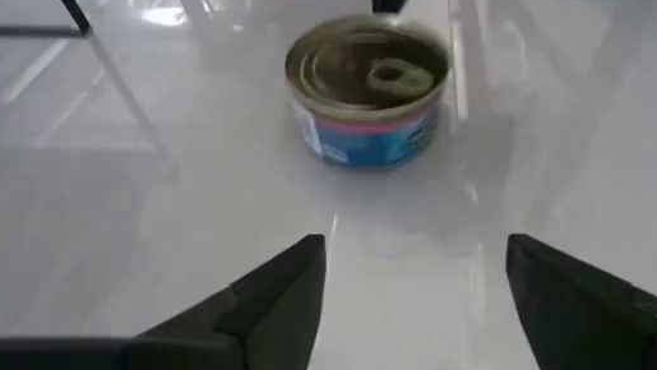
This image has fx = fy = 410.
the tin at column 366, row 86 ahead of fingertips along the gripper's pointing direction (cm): 10.9
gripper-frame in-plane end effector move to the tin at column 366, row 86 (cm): left by 1.7 / up by 3.0
